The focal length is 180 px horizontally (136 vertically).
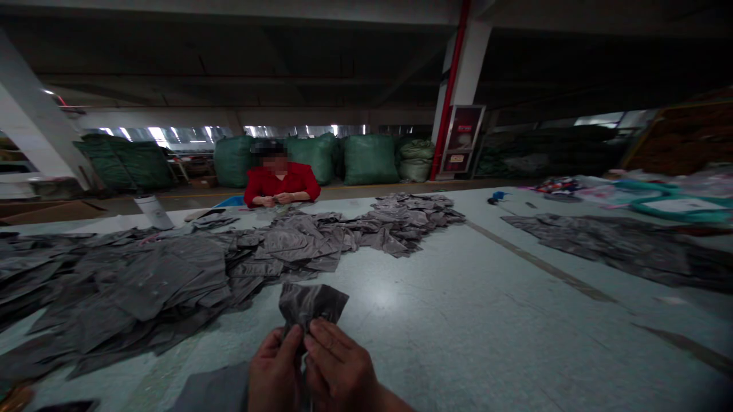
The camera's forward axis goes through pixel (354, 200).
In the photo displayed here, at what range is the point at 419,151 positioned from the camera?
484.0 centimetres

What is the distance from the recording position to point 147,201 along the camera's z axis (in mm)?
827

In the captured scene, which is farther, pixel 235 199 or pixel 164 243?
pixel 235 199

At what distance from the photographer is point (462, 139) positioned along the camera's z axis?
15.909 feet

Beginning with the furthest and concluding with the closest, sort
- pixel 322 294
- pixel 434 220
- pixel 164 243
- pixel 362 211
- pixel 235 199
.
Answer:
pixel 235 199 > pixel 362 211 > pixel 434 220 > pixel 164 243 > pixel 322 294

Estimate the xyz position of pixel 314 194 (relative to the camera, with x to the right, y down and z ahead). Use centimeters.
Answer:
(-27.3, -5.8, 119.3)

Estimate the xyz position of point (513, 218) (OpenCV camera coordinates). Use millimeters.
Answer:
(818, 123, 901)

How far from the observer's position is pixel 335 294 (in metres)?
0.31

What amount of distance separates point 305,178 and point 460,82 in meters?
4.82

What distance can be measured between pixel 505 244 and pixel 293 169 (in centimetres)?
122.0

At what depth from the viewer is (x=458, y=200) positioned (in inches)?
46.74

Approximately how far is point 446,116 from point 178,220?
17.812 ft

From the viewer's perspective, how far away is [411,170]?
5.17 m

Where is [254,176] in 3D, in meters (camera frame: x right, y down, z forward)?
(-0.646, -0.206, 1.132)

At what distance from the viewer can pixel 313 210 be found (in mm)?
1050

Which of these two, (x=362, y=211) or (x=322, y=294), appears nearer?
(x=322, y=294)

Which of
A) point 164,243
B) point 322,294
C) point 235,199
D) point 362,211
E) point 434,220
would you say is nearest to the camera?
point 322,294

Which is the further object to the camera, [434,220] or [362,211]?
[362,211]

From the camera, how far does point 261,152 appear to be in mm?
1107

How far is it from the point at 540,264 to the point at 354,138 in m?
5.00

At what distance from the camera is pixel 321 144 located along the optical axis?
4447 mm

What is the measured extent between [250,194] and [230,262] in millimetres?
749

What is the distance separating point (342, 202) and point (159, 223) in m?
0.97
